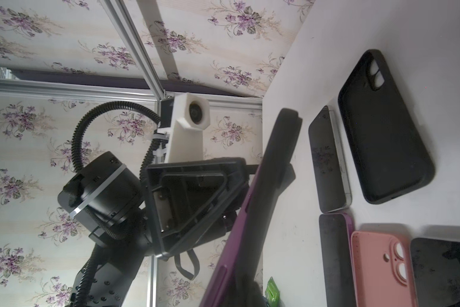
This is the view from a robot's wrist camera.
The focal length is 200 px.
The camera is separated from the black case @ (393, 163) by 196mm.
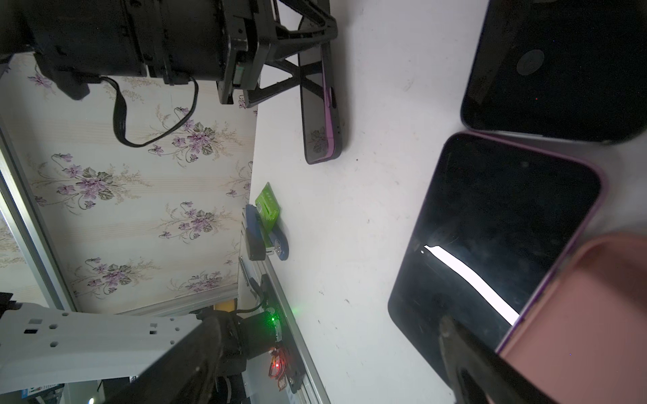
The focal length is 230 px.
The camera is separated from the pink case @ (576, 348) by 104mm.
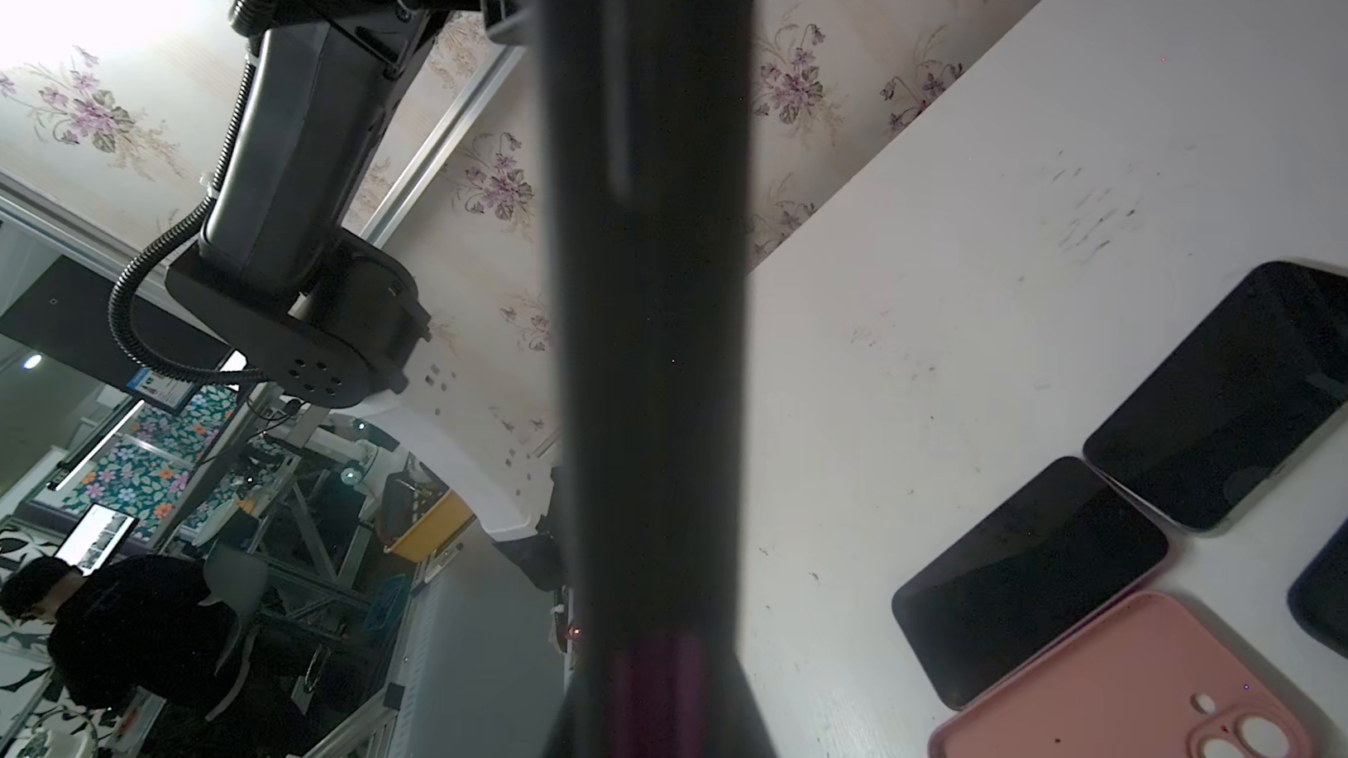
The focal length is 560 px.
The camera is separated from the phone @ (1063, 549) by 315mm.
